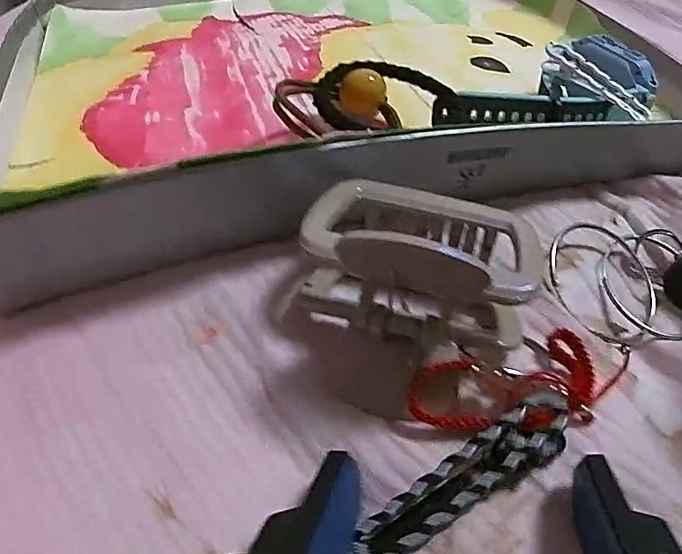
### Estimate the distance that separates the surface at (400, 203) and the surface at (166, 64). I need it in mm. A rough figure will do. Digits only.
174

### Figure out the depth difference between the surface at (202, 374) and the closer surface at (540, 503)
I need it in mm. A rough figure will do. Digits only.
27

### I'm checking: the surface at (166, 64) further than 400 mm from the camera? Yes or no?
no

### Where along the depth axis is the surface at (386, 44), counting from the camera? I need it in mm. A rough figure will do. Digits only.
284

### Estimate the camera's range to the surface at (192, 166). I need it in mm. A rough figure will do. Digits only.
135

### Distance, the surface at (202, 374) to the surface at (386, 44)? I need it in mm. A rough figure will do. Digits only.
224

